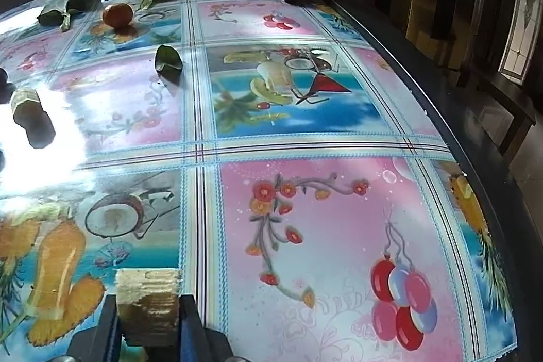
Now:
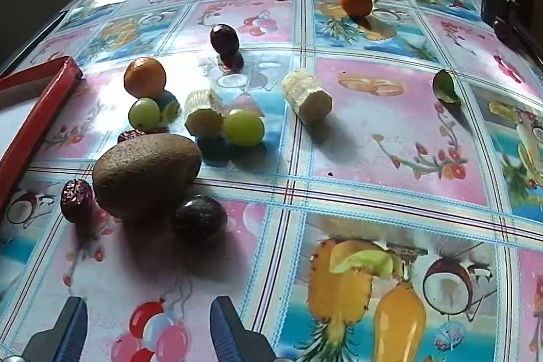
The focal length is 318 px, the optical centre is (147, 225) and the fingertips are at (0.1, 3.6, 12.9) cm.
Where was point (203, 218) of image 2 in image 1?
out of view
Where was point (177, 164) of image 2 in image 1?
out of view
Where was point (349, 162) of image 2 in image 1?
[48, 145]
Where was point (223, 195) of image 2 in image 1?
out of view
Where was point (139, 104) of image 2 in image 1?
out of view
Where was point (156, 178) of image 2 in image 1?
out of view
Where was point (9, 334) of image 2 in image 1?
out of view
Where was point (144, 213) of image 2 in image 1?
out of view
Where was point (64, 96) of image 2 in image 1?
out of view
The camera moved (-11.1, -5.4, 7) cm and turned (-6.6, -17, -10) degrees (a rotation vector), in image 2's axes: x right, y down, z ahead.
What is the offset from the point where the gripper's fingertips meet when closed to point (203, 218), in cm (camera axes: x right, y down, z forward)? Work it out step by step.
Match in image 1: out of view, so can't triangulate
Estimated depth: about 15.2 cm
Right of the camera = (x - centre x) * depth / focal length = (203 - 147) * 15.2 / 318 = 2.7 cm
Down from the camera = (y - centre y) * depth / focal length = (218 - 225) * 15.2 / 318 = -0.3 cm
Offset = (right, down, depth) - fingertips = (2.7, -0.3, 15.2) - (0.1, 3.6, 12.9) = (2.6, -3.9, 2.3) cm
Between the fingers? no
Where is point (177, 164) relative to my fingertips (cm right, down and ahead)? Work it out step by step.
Match in image 1: out of view, so can't triangulate
Estimated depth: about 16.3 cm
Right of the camera = (x - centre x) * depth / focal length = (177 - 147) * 16.3 / 318 = 1.5 cm
Down from the camera = (y - centre y) * depth / focal length = (164 - 225) * 16.3 / 318 = -3.1 cm
Offset = (right, down, depth) - fingertips = (1.5, -3.1, 16.3) - (0.1, 3.6, 12.9) = (1.4, -6.7, 3.4) cm
Between the fingers? no
